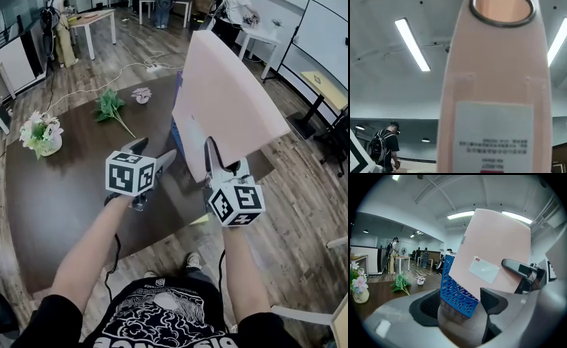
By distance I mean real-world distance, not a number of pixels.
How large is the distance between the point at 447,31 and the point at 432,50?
2.290 ft

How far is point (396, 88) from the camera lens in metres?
4.230

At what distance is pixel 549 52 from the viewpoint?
1.728 meters

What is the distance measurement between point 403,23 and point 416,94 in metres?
2.417

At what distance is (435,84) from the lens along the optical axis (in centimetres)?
388.8

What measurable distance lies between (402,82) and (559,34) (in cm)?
455.6

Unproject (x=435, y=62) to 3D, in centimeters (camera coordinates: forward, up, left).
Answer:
(353.2, 69.0, 66.6)

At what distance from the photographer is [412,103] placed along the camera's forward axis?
3.724 metres

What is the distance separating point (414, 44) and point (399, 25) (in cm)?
41.1

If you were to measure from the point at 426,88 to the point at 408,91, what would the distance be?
26.07 inches

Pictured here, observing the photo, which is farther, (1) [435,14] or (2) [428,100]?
(2) [428,100]

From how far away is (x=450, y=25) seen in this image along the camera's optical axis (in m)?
2.600

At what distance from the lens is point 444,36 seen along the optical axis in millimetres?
2853

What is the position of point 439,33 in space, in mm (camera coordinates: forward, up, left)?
(2815, 1215, 463)

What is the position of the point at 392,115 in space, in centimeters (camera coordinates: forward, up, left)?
(372.2, -81.5, 211.1)

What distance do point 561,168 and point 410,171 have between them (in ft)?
13.586

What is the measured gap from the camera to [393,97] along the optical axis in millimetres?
4067

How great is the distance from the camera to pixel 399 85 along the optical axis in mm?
4261

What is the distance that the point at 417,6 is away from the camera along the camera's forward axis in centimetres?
238.3
